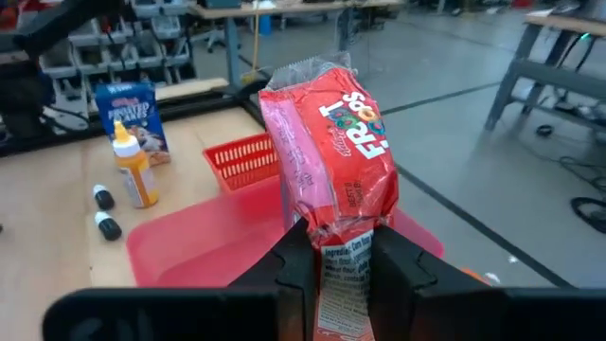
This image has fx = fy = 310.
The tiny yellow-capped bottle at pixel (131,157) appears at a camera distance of 36 cm.
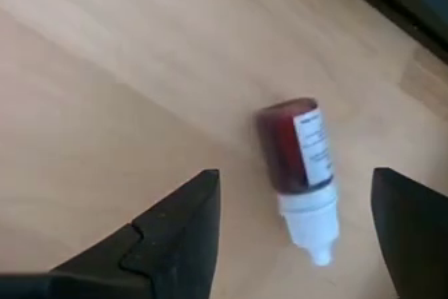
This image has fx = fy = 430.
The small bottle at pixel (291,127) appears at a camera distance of 12 cm.
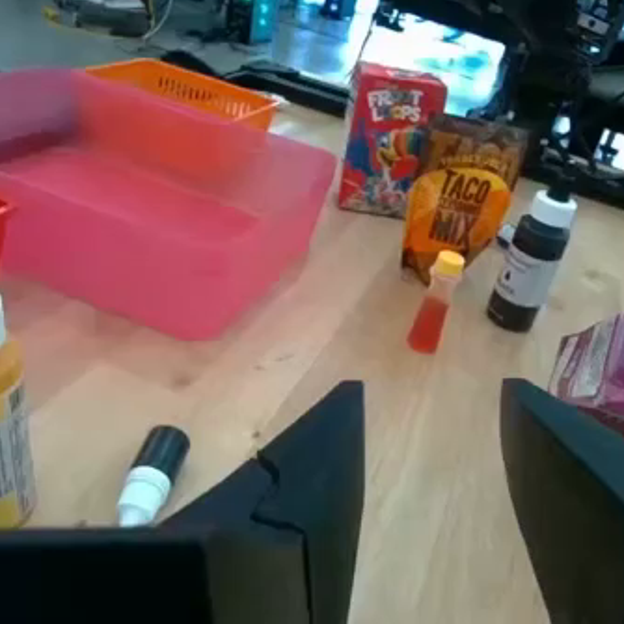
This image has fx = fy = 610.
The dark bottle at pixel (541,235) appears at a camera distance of 39 cm.
